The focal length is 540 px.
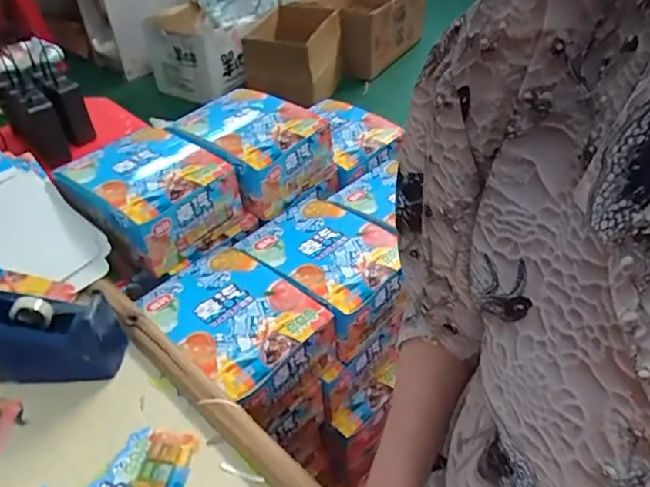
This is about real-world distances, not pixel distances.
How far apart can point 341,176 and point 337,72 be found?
4.285 feet

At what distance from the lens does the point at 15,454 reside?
48.4 centimetres

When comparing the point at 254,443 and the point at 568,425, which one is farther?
the point at 254,443

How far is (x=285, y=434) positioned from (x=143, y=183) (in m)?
0.349

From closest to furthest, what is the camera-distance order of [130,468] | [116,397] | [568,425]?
[568,425] → [130,468] → [116,397]

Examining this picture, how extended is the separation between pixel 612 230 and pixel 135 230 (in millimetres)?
551

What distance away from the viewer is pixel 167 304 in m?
0.623

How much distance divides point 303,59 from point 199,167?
4.275ft

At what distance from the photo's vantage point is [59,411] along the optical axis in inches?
20.13

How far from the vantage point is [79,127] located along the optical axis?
118.3 cm

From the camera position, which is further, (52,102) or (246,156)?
(52,102)

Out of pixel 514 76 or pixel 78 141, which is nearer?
pixel 514 76

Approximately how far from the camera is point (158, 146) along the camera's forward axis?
744 mm

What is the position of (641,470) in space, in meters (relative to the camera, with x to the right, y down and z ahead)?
(0.119, 0.085, 0.202)

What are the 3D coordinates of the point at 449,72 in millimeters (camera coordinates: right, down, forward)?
(60, -82, 258)

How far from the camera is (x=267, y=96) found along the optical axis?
814 mm

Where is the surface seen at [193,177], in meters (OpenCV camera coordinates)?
(-0.166, -0.083, 0.680)

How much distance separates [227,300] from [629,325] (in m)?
0.496

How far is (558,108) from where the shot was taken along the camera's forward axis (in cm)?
22.1

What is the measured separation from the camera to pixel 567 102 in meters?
0.219

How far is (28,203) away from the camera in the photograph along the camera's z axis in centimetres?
69.6

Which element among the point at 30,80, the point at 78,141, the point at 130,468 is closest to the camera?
the point at 130,468

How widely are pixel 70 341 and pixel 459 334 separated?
35.8cm
